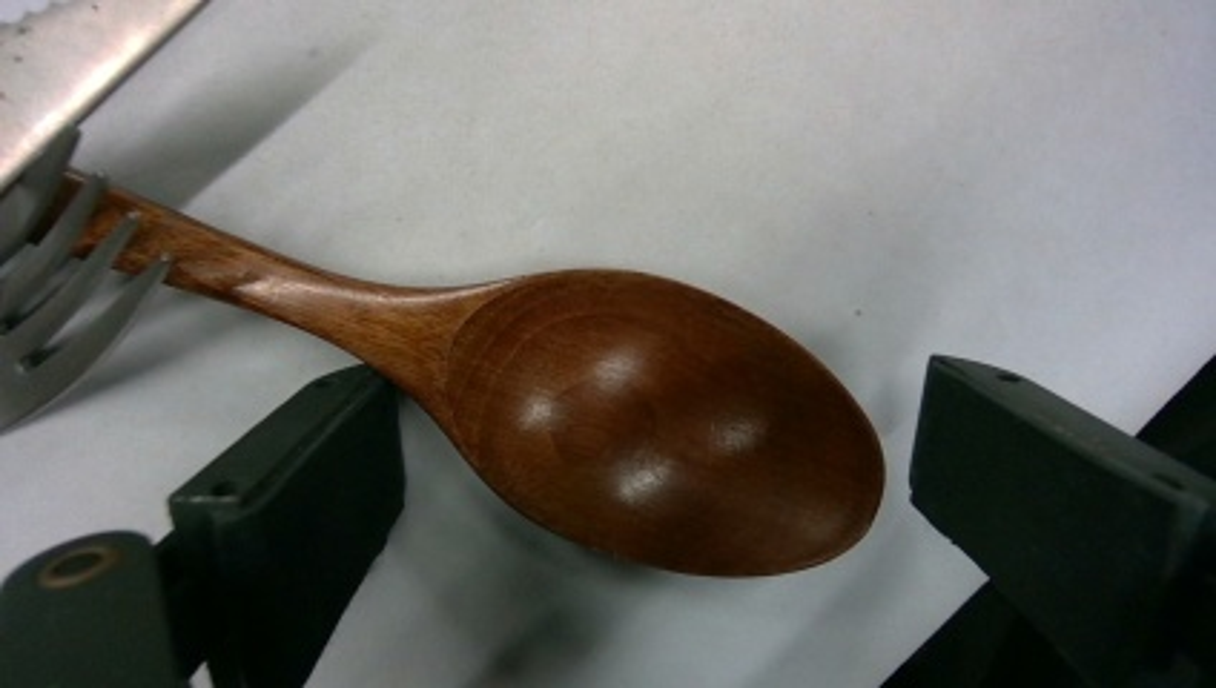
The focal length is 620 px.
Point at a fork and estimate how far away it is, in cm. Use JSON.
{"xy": [53, 345], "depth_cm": 8.8}
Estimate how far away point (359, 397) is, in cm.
8.1
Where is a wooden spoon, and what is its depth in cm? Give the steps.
Location: (646, 419)
Edge pixels: (97, 213), (876, 505)
Size in pixels = sqrt((876 - 97)^2 + (505 - 213)^2) = 832 px
Actual size ≈ 11.5 cm
Distance = focal length * actual size / size in pixels = 620 * 11.5 / 832 = 8.6 cm
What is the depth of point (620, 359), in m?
0.09
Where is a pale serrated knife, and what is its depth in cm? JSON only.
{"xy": [78, 44], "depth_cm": 7.1}
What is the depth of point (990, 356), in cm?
11.2
